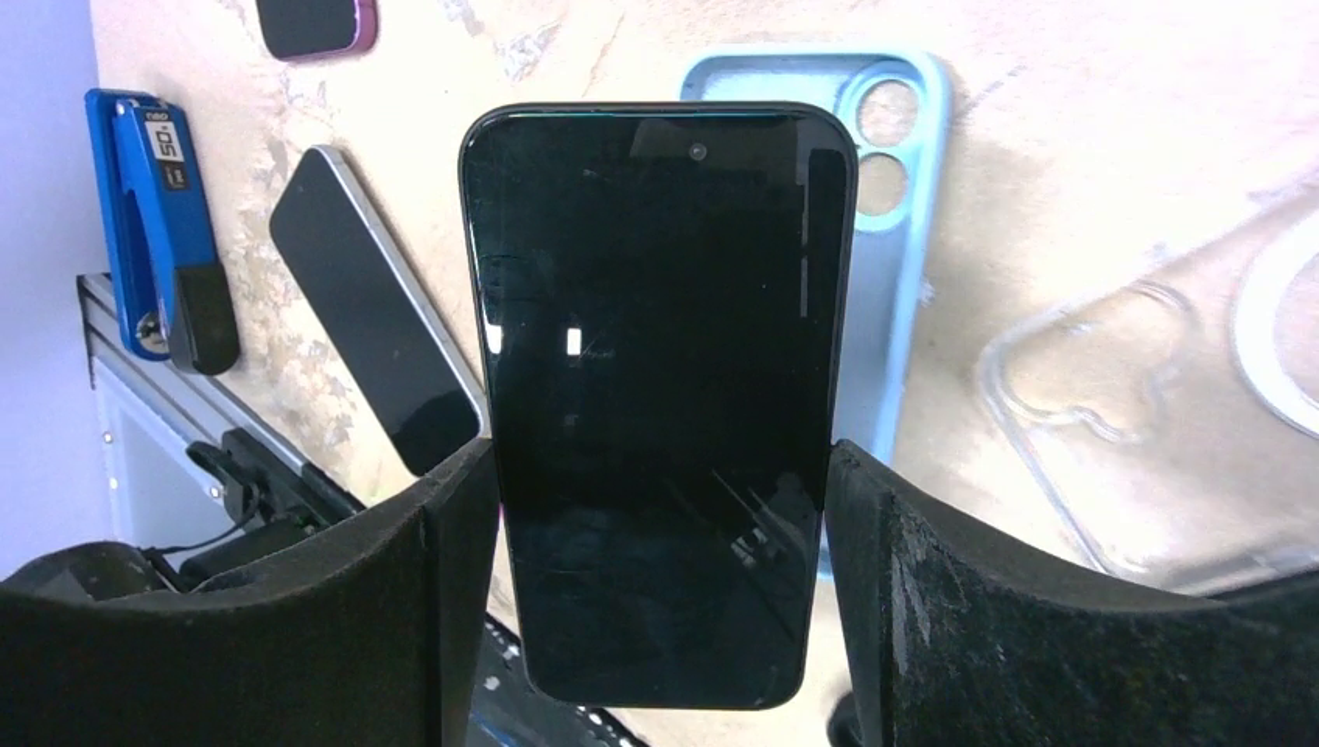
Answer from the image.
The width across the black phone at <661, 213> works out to 2.7 inches.
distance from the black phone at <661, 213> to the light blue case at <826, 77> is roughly 3.5 inches
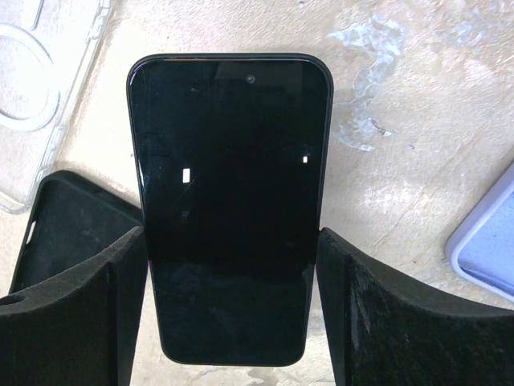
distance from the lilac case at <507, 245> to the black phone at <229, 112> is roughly 6.3 inches
